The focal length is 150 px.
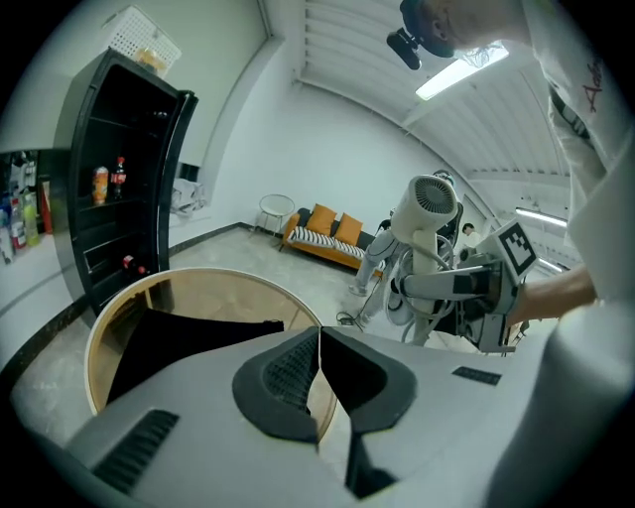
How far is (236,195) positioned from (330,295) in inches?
71.61

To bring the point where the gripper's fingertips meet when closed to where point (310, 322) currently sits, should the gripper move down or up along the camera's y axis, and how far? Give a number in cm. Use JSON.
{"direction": "down", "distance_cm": 18.7}

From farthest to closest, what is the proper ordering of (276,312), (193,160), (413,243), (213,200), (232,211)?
(232,211) → (213,200) → (193,160) → (276,312) → (413,243)

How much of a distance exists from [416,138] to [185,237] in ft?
12.415

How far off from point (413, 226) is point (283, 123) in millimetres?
2789

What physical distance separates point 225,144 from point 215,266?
1.213 metres

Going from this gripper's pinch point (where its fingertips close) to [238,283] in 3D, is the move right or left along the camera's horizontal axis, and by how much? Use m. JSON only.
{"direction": "left", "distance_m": 0.311}

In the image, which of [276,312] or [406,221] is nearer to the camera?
[406,221]

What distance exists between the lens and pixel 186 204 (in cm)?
93.7

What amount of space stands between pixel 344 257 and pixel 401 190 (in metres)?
1.702

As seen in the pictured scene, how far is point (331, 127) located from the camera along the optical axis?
80.40 inches

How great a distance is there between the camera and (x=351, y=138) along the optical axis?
6.940 ft

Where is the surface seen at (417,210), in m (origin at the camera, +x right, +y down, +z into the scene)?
(0.129, -0.052, 0.172)

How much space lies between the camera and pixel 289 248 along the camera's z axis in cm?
228.5

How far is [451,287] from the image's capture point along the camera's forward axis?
0.125 metres

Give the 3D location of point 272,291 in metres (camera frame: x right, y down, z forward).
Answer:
(-0.177, 0.154, 0.544)

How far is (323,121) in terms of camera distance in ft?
6.564

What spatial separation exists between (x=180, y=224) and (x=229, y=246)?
0.655m

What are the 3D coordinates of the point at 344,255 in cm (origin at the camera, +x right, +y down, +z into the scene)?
(36.0, 6.5, 205.8)

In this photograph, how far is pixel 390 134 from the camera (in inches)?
82.64

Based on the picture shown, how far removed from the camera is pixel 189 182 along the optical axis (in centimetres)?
98.1

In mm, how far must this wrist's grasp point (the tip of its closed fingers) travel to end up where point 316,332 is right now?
16

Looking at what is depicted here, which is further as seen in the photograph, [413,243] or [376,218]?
[376,218]

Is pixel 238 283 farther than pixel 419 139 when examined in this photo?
No

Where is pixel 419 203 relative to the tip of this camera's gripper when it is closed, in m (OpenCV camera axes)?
(0.121, -0.114, 0.057)

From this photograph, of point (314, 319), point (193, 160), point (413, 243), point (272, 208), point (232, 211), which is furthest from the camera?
point (272, 208)

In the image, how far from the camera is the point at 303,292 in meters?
1.377
